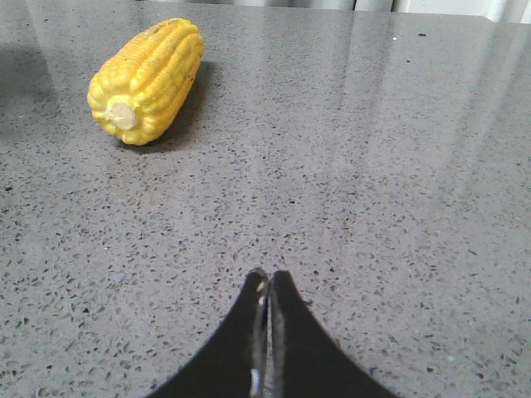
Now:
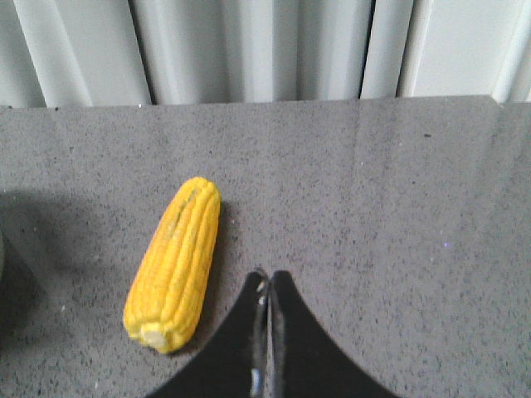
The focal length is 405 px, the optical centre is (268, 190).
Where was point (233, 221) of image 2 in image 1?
[216, 74]
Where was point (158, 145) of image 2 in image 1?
[140, 23]
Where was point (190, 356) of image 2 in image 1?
[162, 154]
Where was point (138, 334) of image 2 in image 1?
[105, 112]
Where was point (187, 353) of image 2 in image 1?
[158, 153]
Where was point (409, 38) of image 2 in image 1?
out of view
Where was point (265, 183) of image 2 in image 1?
[252, 54]
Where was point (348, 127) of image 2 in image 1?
[342, 26]
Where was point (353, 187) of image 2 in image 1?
[345, 61]
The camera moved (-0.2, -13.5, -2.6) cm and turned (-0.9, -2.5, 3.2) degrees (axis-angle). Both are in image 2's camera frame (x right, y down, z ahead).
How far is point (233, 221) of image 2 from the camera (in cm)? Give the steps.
Match in image 1: (216, 74)
Lens distortion: small
Corrected for the turn = (216, 74) rotated by (0.9, 2.5, -3.2) degrees = (227, 70)
Disparity in y = 70 - 221 = -151 px
Pixels from centre = 70 - 190 = -120 px
Depth = (focal length · move down - pixels from centre · move ahead) / disparity = (405 · (-13.5) - (-120) · (-2.6)) / (-151) = (-5467.5 - 312) / (-151) = -5779.5 / (-151) = 38.3 cm
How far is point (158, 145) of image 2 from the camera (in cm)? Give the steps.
Match in image 1: (140, 23)
Lens distortion: small
Corrected for the turn = (140, 23) rotated by (0.9, 2.5, -3.2) degrees = (149, 25)
Disparity in y = 25 - 145 = -120 px
Pixels from centre = 25 - 190 = -165 px
Depth = (focal length · move down - pixels from centre · move ahead) / disparity = (405 · (-13.5) - (-165) · (-2.6)) / (-120) = (-5467.5 - 429) / (-120) = -5896.5 / (-120) = 49.1 cm
